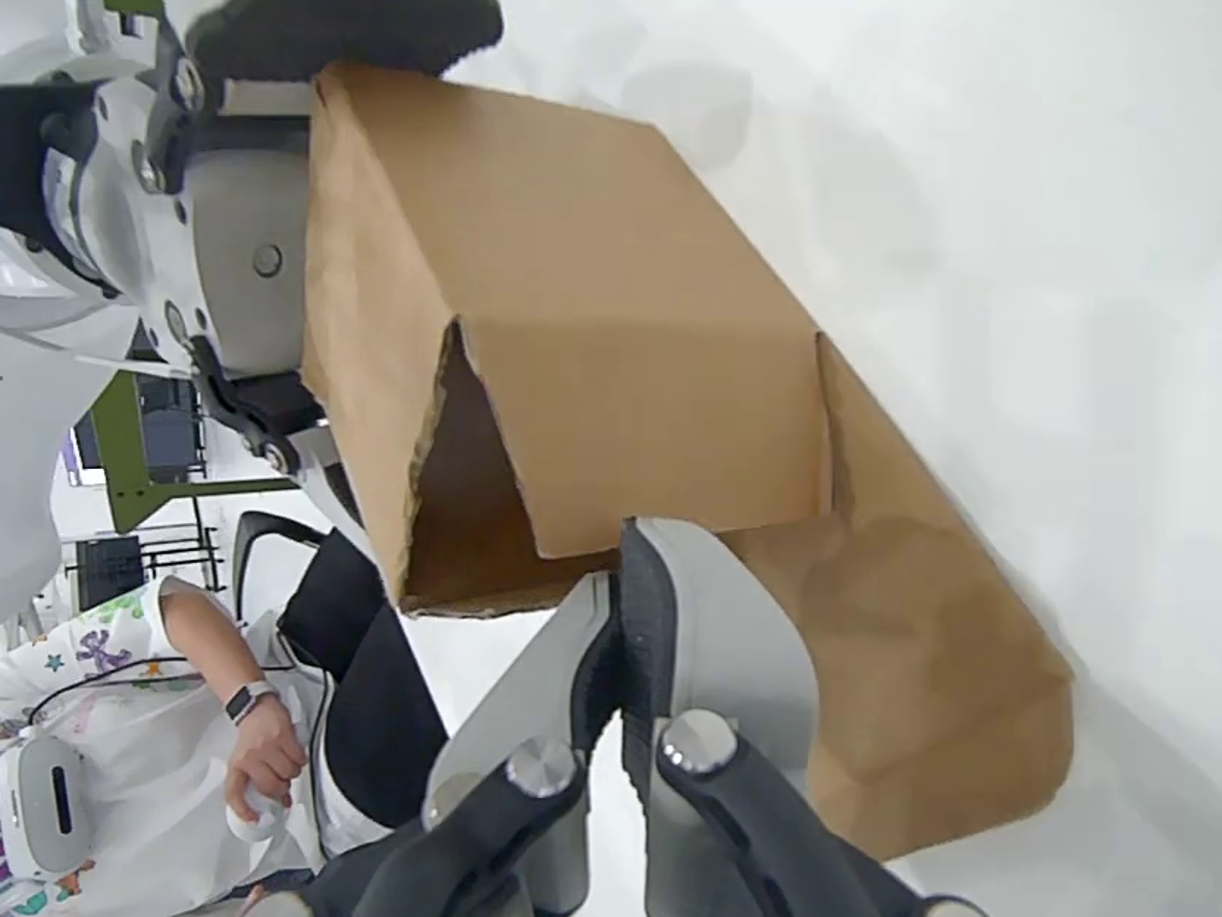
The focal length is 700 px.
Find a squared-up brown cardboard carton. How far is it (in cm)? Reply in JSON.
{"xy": [545, 337], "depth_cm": 11.6}
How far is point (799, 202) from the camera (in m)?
0.145
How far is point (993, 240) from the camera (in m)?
0.113
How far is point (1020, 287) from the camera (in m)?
0.110
